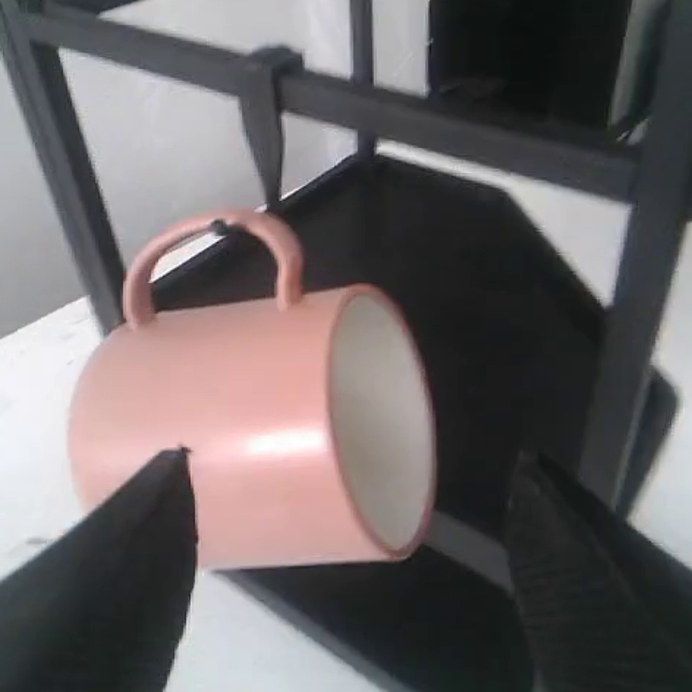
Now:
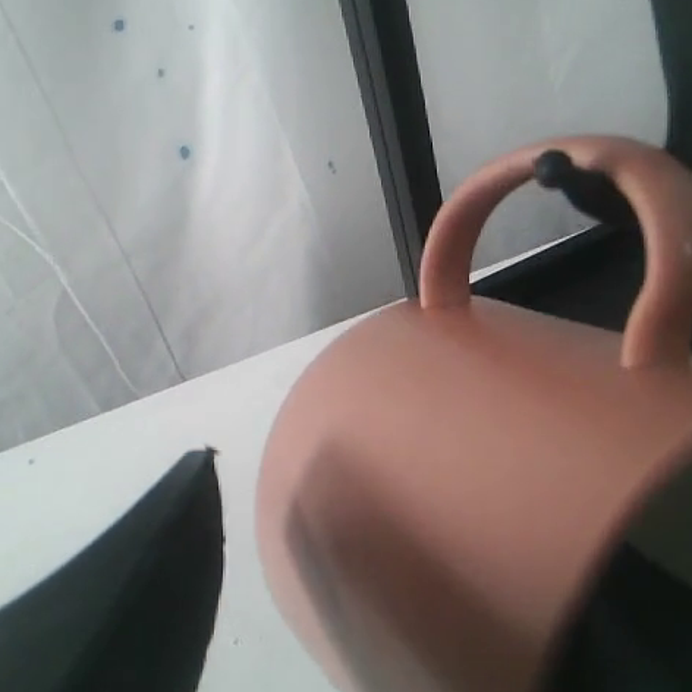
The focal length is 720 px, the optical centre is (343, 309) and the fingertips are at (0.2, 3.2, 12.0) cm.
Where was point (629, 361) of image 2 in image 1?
[283, 307]
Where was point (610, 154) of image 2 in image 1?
[243, 216]
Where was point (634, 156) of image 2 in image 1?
[252, 218]
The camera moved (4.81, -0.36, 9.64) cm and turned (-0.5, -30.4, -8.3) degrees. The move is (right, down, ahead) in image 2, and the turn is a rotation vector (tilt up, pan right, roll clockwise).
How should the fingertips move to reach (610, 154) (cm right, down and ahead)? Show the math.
Same point in image 1: (243, 216)
Lens distortion: small
Corrected for the turn = (243, 216) rotated by (0.5, 30.4, 8.3) degrees = (657, 217)
Parallax in y = 217 - 154 = 63 px
Pixels from centre = 217 - 309 = -92 px
Depth = (focal length * move down - pixels from centre * move ahead) / parallax = (720 * (-0.36) - (-92) * 9.64) / 63 = (-259.2 - (-886.88)) / 63 = 627.68 / 63 = 10.0 cm
Right of the camera = (x - centre x) * depth / focal length = (610 - 343) * 10.0 / 720 = 3.7 cm
Down from the camera = (y - centre y) * depth / focal length = (154 - 309) * 10.0 / 720 = -2.2 cm
Offset = (right, down, depth) - fingertips = (3.7, -2.2, 10.0) - (0.2, 3.2, 12.0) = (3.5, -5.4, -2.0) cm
Between the fingers? no
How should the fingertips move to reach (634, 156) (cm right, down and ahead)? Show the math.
Same point in image 1: (252, 218)
Lens distortion: small
Corrected for the turn = (252, 218) rotated by (0.5, 30.4, 8.3) degrees = (667, 220)
Parallax in y = 220 - 156 = 64 px
Pixels from centre = 220 - 309 = -89 px
Depth = (focal length * move down - pixels from centre * move ahead) / parallax = (720 * (-0.36) - (-89) * 9.64) / 64 = (-259.2 - (-857.96)) / 64 = 598.76 / 64 = 9.4 cm
Right of the camera = (x - centre x) * depth / focal length = (634 - 343) * 9.4 / 720 = 3.8 cm
Down from the camera = (y - centre y) * depth / focal length = (156 - 309) * 9.4 / 720 = -2.0 cm
Offset = (right, down, depth) - fingertips = (3.8, -2.0, 9.4) - (0.2, 3.2, 12.0) = (3.6, -5.2, -2.6) cm
Between the fingers? no
